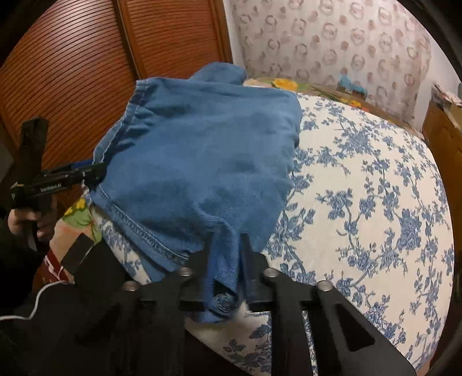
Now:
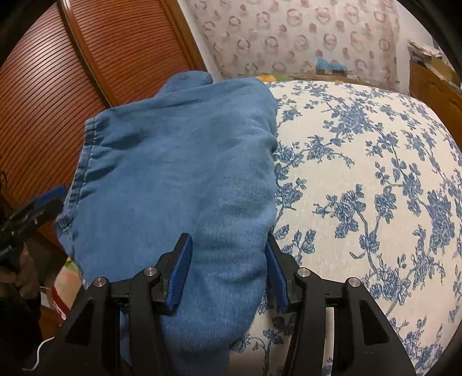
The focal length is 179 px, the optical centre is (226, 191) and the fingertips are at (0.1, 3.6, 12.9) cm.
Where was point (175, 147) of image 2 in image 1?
[219, 127]
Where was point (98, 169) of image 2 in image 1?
[139, 128]
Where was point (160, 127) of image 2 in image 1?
[205, 108]
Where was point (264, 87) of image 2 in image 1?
[296, 100]
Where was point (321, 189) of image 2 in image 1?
[323, 185]
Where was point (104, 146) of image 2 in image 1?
[148, 109]
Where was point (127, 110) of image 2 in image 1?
[177, 84]
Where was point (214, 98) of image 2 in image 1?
[257, 98]
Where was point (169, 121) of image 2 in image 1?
[214, 105]
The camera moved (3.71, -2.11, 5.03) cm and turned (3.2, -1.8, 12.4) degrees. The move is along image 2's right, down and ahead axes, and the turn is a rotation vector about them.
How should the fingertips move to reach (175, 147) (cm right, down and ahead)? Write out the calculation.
Same point in image 1: (219, 127)
Lens distortion: small
With the camera's turn undone = (219, 127) rotated by (-3.2, 1.8, -12.4) degrees = (212, 140)
Parallax in x = 212 − 175 = 37 px
Pixels from centre = 212 − 226 = -14 px
Depth = (focal length × move right − pixels from centre × move ahead) / parallax = (179 × 3.71 − (-14) × 5.03) / 37 = (664.09 − (-70.42)) / 37 = 734.51 / 37 = 19.9 cm
Right of the camera ≈ -6.0 cm
Down from the camera ≈ -5.2 cm
Offset = (right, down, depth) − fingertips = (-6.0, -5.2, 19.9) − (0.1, 3.6, 12.9) = (-6.1, -8.8, 7.0) cm
Is that point where the fingertips would close? no
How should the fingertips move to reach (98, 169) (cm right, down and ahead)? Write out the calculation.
Same point in image 1: (139, 128)
Lens distortion: too large to triangulate
Depth by eye ≈ 21.6 cm
Right of the camera ≈ -19.3 cm
Down from the camera ≈ -3.3 cm
Offset = (right, down, depth) − fingertips = (-19.3, -3.3, 21.6) − (0.1, 3.6, 12.9) = (-19.4, -6.9, 8.7) cm
Is that point where the fingertips would close? no
